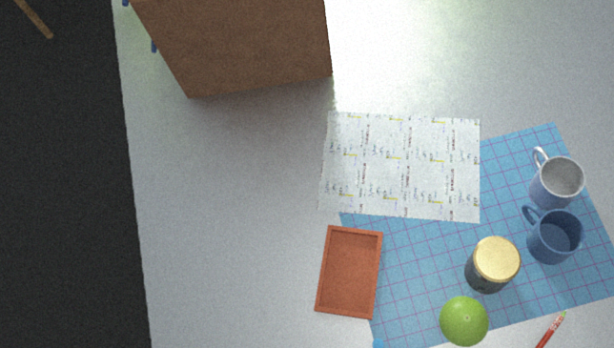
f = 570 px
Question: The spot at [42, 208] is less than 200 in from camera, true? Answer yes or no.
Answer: yes

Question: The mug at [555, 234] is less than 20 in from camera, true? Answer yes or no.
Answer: no

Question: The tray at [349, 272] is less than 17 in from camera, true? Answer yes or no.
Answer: no

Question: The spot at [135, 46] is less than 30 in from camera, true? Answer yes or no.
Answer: no

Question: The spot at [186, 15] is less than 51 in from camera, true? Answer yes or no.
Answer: yes

